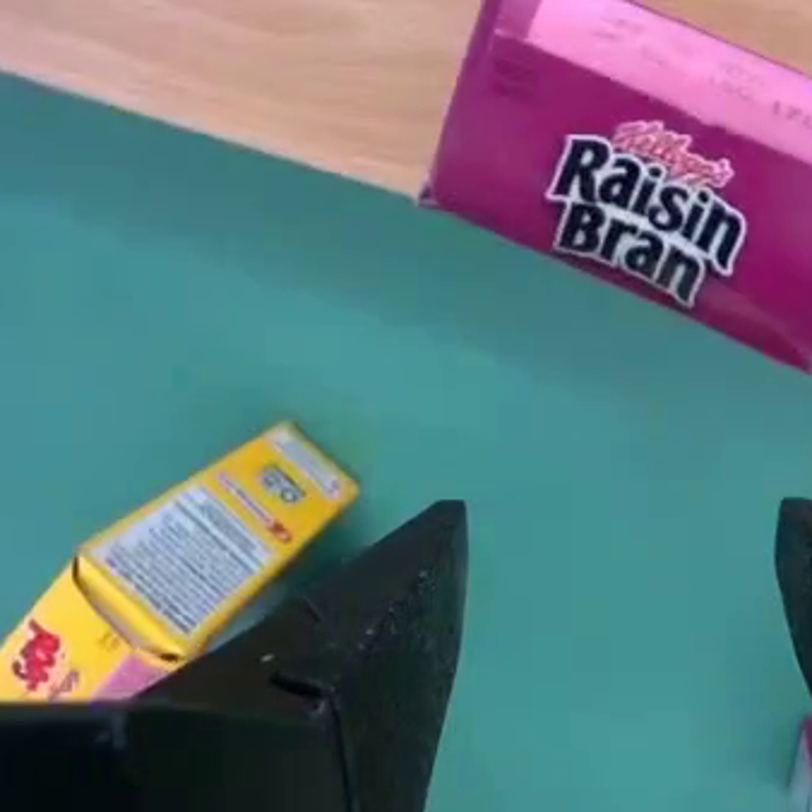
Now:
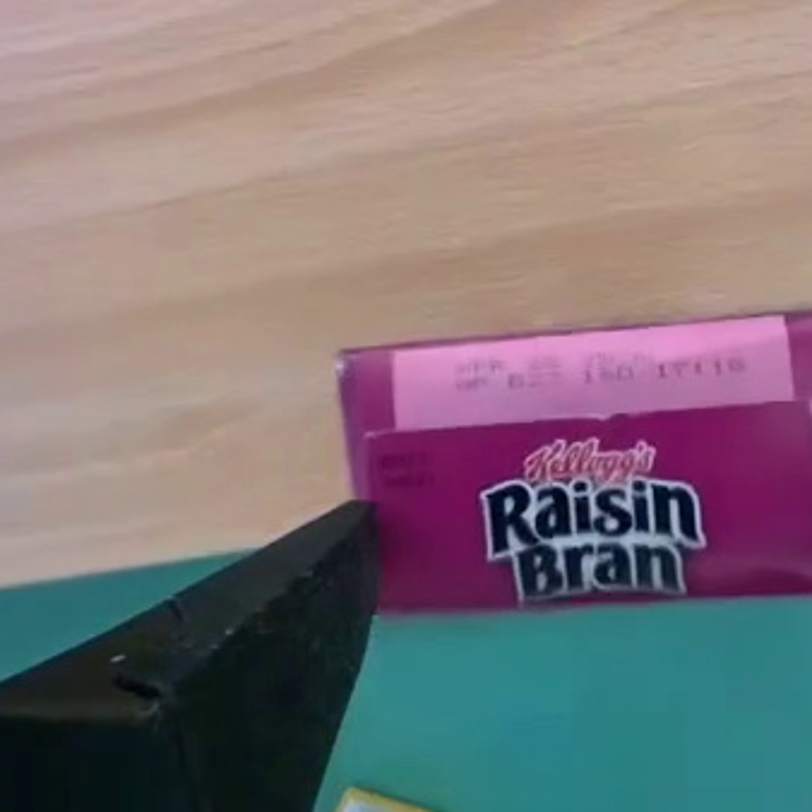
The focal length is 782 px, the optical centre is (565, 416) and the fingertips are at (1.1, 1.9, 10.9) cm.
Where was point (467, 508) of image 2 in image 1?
[550, 141]
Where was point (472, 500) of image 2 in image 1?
[557, 137]
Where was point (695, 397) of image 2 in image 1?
[791, 144]
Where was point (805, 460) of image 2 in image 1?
out of view
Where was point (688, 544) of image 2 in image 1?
[716, 267]
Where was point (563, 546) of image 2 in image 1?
[613, 216]
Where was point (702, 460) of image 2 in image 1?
[767, 202]
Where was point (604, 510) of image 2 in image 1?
[663, 202]
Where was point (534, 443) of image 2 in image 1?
[636, 114]
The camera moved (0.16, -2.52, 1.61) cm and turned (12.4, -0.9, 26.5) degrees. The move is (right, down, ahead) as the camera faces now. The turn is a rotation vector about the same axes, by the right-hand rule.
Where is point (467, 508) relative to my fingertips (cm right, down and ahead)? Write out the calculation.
Same point in image 1: (550, 141)
Lens distortion: small
Without the rotation = (550, 141) rotated by (-12.4, 0.9, -26.5) degrees = (484, 345)
Shift in y = 345 - 508 = -163 px
Pixels from centre = 345 - 416 = -71 px
Depth = (focal length * move down - pixels from centre * move ahead) / shift = (782 * (-2.52) - (-71) * 1.61) / (-163) = (-1970.64 - (-114.31)) / (-163) = -1856.33 / (-163) = 11.4 cm
Right of the camera = (x - centre x) * depth / focal length = (467 - 565) * 11.4 / 782 = -1.4 cm
Down from the camera = (y - centre y) * depth / focal length = (508 - 416) * 11.4 / 782 = 1.3 cm
Offset = (right, down, depth) - fingertips = (-1.4, 1.3, 11.4) - (1.1, 1.9, 10.9) = (-2.5, -0.6, 0.5) cm
Between the fingers? maybe
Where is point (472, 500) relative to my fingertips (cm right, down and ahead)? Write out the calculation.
Same point in image 1: (557, 137)
Lens distortion: small
Without the rotation = (557, 137) rotated by (-12.4, 0.9, -26.5) degrees = (489, 339)
Shift in y = 339 - 500 = -161 px
Pixels from centre = 339 - 416 = -77 px
Depth = (focal length * move down - pixels from centre * move ahead) / shift = (782 * (-2.52) - (-77) * 1.61) / (-161) = (-1970.64 - (-123.97)) / (-161) = -1846.67 / (-161) = 11.5 cm
Right of the camera = (x - centre x) * depth / focal length = (472 - 565) * 11.5 / 782 = -1.4 cm
Down from the camera = (y - centre y) * depth / focal length = (500 - 416) * 11.5 / 782 = 1.2 cm
Offset = (right, down, depth) - fingertips = (-1.4, 1.2, 11.5) - (1.1, 1.9, 10.9) = (-2.5, -0.7, 0.6) cm
Between the fingers? maybe
